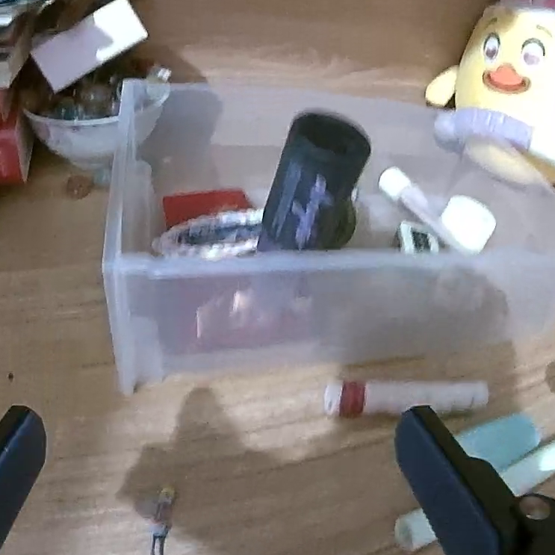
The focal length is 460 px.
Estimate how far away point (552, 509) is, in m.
0.062
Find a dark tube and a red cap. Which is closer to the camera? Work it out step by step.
Dark tube: at (315, 195), depth: about 13.5 cm
Red cap: at (353, 399), depth: about 18.8 cm
Comparison: 13.5 < 18.8
Answer: dark tube
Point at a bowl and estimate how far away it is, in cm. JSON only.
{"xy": [95, 131], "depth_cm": 27.1}
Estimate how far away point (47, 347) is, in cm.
20.9
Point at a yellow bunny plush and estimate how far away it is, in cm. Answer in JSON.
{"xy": [528, 101], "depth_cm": 29.6}
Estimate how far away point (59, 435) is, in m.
0.178
